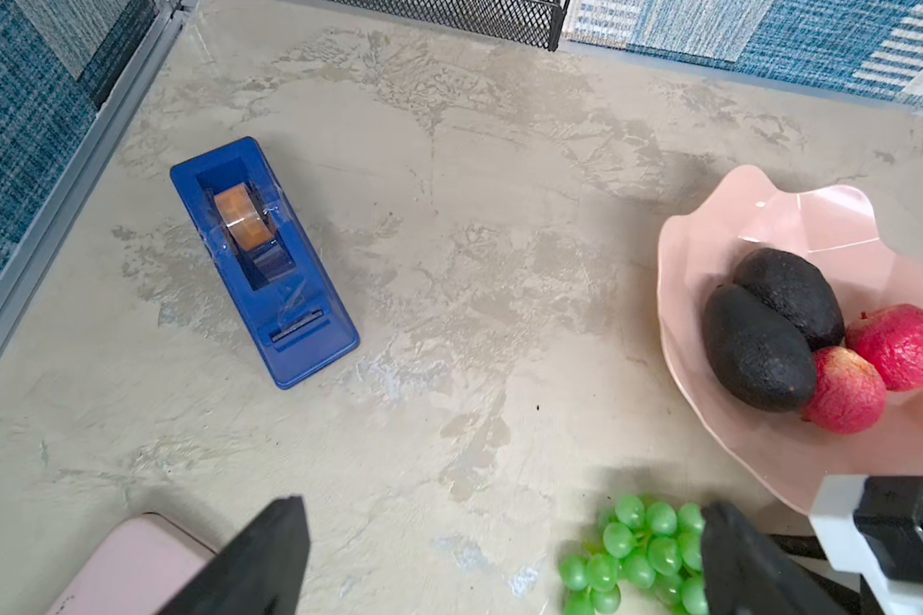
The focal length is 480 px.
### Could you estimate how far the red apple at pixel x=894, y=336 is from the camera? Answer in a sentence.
I'd estimate 341 mm.

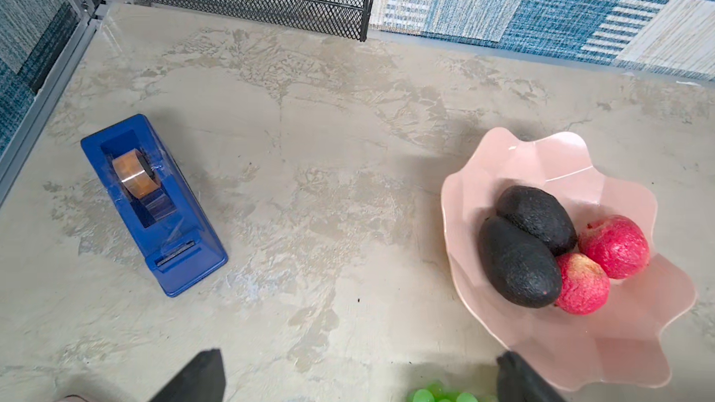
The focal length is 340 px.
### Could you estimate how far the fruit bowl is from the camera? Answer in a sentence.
I'd estimate 325 mm.

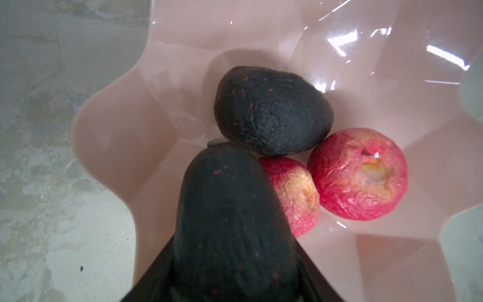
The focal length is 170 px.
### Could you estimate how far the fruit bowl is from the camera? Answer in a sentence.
I'd estimate 132 mm.

